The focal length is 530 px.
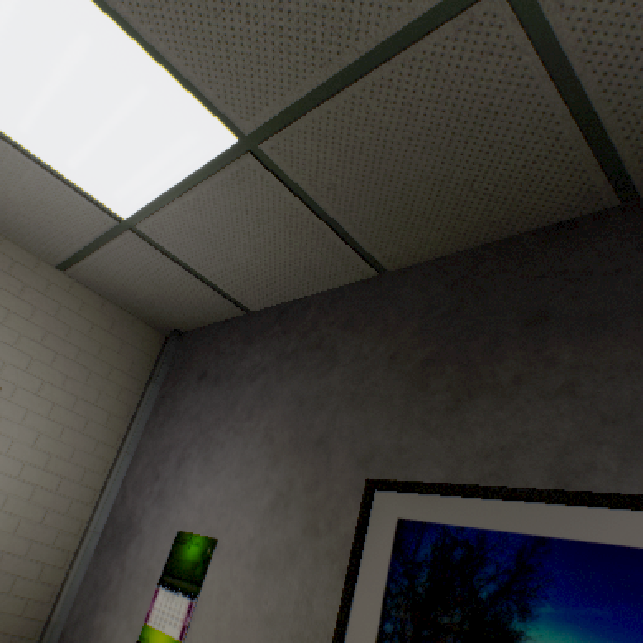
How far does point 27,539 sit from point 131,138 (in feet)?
7.90

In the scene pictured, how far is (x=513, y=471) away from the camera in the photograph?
165 centimetres

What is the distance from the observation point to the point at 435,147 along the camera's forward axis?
1.88 m

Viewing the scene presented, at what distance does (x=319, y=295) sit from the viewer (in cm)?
282

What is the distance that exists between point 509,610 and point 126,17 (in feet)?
6.87

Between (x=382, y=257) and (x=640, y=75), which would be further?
(x=382, y=257)

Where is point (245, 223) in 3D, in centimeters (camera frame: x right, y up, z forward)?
(-37, 45, 247)

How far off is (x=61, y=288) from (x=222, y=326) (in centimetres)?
111

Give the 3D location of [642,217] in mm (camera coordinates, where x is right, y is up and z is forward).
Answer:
(1014, 329, 1844)

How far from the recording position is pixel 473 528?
162cm

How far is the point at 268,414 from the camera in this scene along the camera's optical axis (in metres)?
2.57

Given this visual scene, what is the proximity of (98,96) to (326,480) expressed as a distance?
174cm

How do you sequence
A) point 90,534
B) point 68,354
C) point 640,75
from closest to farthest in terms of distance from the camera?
point 640,75
point 90,534
point 68,354

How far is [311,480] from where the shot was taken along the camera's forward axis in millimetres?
2159

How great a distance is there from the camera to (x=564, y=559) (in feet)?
4.69

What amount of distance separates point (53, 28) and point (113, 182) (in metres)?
0.74

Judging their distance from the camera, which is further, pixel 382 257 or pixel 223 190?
pixel 382 257

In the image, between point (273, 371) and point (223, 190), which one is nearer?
point (223, 190)

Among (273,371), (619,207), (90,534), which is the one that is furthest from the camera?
(90,534)

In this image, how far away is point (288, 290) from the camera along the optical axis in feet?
9.48

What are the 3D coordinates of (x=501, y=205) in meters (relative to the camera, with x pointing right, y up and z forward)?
(0.64, 0.42, 2.04)

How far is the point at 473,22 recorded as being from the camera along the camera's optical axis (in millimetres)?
1501

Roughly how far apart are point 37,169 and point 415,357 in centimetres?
199
